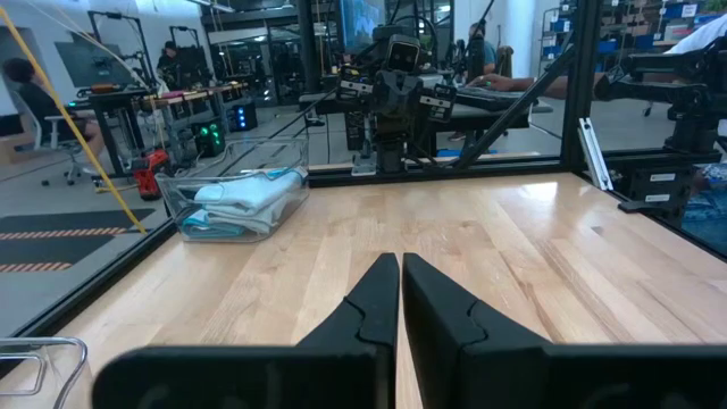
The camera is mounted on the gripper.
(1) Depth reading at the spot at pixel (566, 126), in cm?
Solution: 71.5cm
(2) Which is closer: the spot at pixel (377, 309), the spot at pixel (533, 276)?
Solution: The spot at pixel (377, 309)
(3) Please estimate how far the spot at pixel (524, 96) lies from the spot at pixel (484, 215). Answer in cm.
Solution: 28.8cm
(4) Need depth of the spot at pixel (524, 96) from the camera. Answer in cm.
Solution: 70.7cm
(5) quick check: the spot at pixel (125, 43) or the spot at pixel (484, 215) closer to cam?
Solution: The spot at pixel (484, 215)
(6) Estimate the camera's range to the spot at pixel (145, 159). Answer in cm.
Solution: 345.5cm
